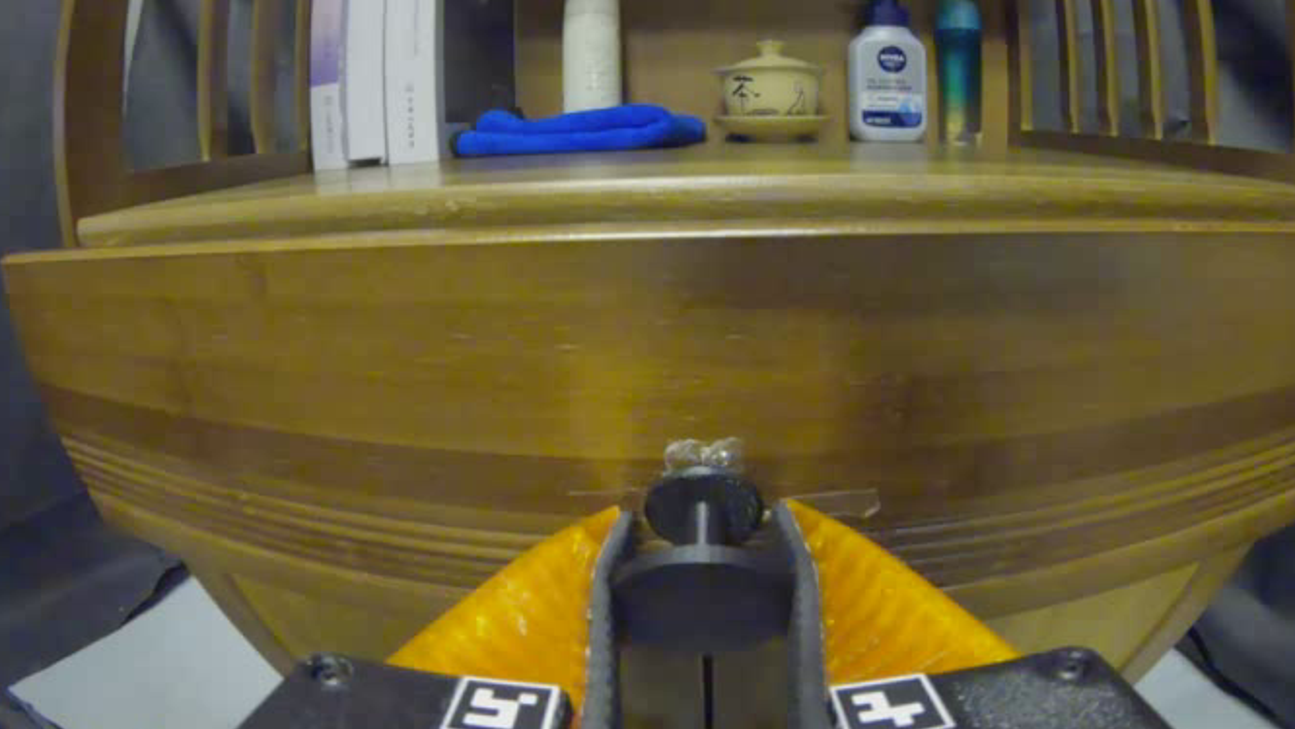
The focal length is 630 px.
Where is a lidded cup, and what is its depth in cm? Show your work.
Location: (770, 88)
Endpoints: (720, 92), (821, 92)
Apparent span = 821 - 720 = 101 px
True span: about 7.2 cm
Distance = focal length * true span / apparent span = 630 * 7.2 / 101 = 44.9 cm
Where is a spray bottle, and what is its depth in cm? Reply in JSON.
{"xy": [592, 30], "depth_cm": 43.1}
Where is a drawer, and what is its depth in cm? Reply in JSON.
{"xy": [695, 378], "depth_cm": 13.4}
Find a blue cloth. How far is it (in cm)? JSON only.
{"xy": [578, 131], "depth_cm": 36.1}
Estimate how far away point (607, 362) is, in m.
0.13
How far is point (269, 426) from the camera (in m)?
0.14
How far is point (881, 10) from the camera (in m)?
0.44
